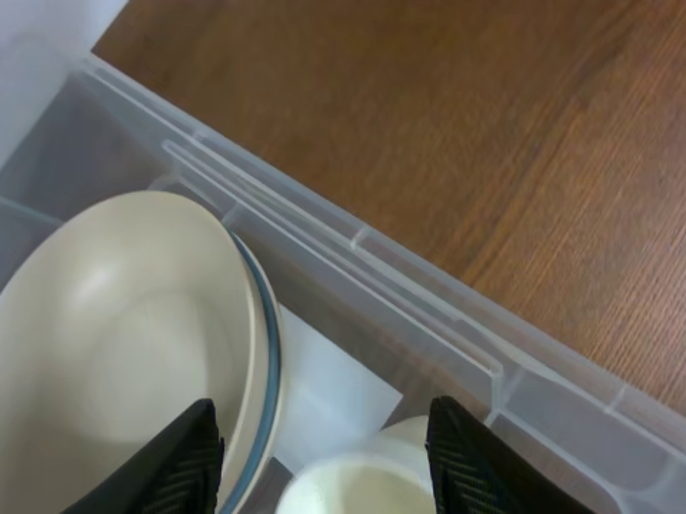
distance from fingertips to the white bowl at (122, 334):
23.7 cm
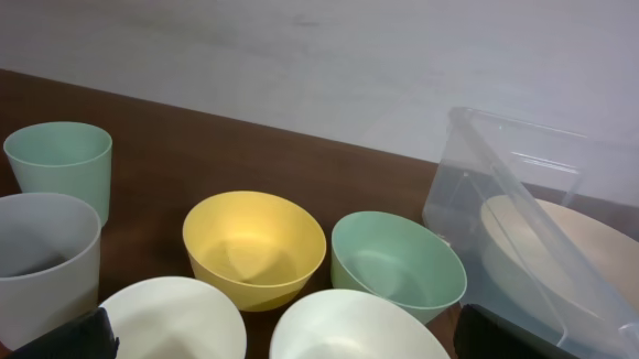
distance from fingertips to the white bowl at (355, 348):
19.9 cm
